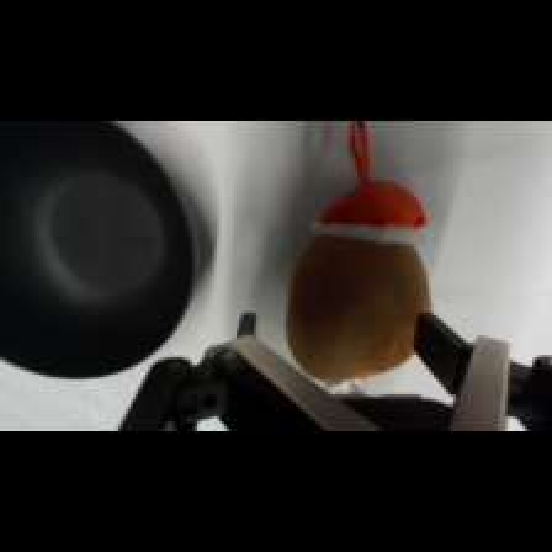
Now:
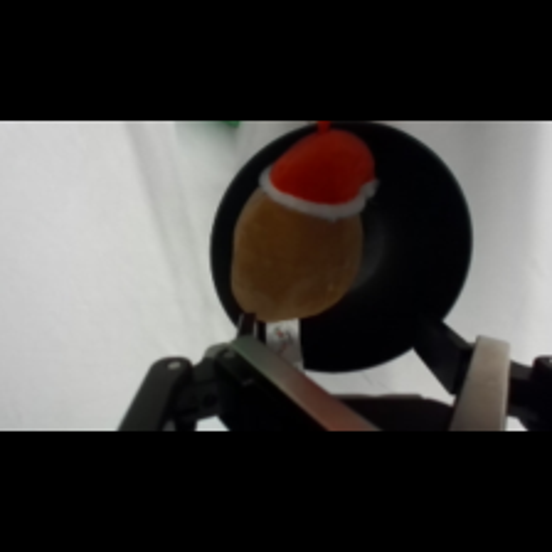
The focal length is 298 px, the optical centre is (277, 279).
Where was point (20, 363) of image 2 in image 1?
out of view
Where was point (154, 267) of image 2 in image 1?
out of view
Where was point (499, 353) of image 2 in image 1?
on the gripper
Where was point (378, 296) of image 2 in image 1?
[147, 302]
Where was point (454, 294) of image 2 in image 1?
[177, 317]
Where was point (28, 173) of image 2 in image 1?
out of view
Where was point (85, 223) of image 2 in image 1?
out of view
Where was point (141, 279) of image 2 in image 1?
out of view
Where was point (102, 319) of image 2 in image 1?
out of view
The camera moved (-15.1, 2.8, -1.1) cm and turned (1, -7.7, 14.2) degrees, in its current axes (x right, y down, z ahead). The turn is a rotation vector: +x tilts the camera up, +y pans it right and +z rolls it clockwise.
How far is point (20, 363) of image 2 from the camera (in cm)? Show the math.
In image 1: out of view, so can't triangulate
Estimated depth ~ 32.1 cm
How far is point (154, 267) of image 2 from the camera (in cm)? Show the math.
In image 1: out of view, so can't triangulate
Estimated depth ~ 27.8 cm
